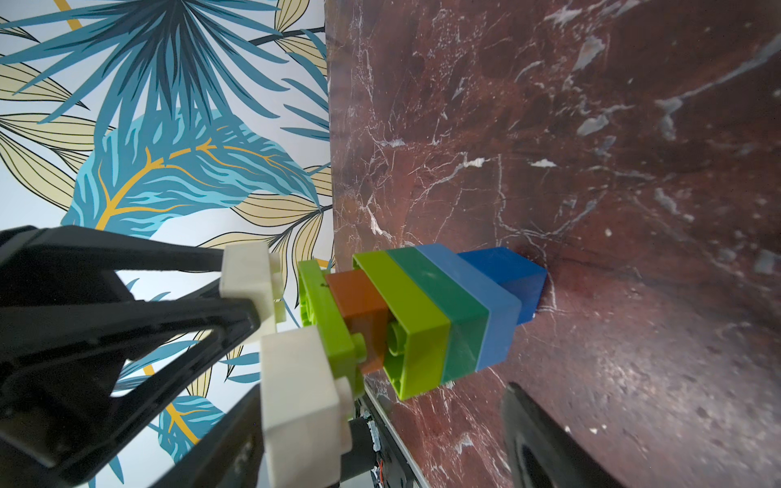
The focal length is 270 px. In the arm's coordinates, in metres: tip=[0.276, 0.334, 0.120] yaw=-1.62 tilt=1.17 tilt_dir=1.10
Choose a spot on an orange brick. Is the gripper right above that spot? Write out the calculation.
Orange brick: at (359, 300)
Where the gripper would land: (582, 339)
Offset right in the picture ≈ -0.018 m
Offset up in the picture ≈ 0.027 m
Picture right, in the arm's axes = (cos(yaw), sin(yaw)) = (cos(-1.62), sin(-1.62)) = (-0.049, -0.999)
Picture up, in the arm's axes = (-sin(yaw), cos(yaw)) = (0.999, -0.049)
Move = offset right * picture right + offset up * picture up = -0.018 * (-0.049, -0.999) + 0.027 * (0.999, -0.049) = (0.028, 0.017) m
Target = tip + move = (0.276, 0.334) + (0.028, 0.017) = (0.304, 0.351) m
Distance to move = sqrt(0.028^2 + 0.017^2) = 0.033 m
Lined up (within 0.02 m)? 0.033 >= 0.02, so no
